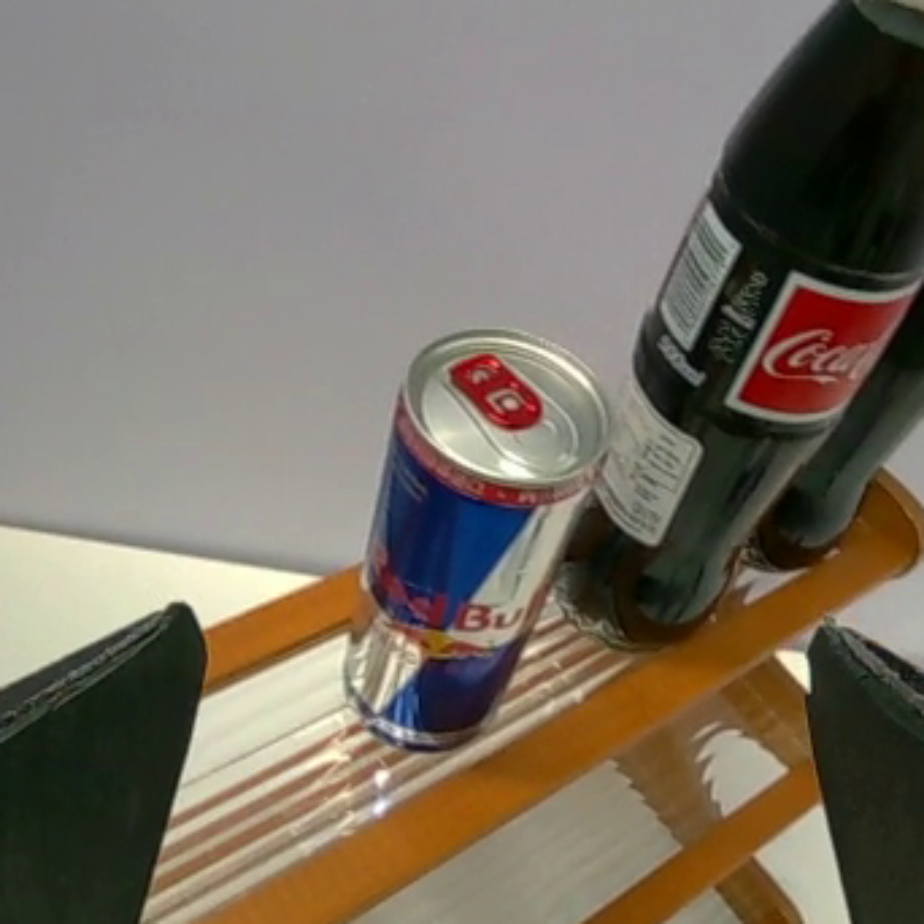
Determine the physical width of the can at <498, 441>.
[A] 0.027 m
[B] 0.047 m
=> B
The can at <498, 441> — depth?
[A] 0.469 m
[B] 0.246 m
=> B
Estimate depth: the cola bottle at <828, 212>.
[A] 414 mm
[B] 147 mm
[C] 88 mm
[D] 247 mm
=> D
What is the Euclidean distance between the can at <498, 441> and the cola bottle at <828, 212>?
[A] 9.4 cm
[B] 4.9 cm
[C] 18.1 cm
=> A
